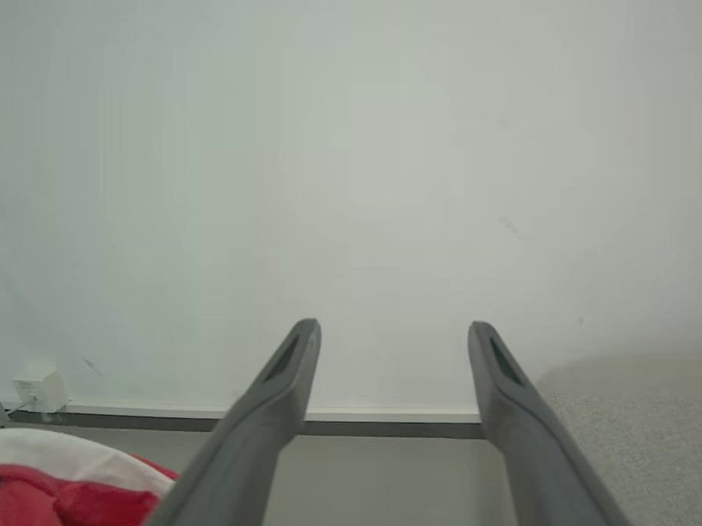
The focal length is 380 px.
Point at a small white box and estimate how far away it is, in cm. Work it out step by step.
Location: (37, 389)
Edge pixels: (32, 366), (49, 412)
Size in the image = √((49 - 32)² + (412 - 366)²) = 49 px
Real size ≈ 11.5 cm
Distance = focal length × real size / size in the image = 380 × 11.5 / 49 = 89.2 cm
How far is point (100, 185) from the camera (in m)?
0.654
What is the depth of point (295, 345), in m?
0.099
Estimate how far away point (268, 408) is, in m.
0.080
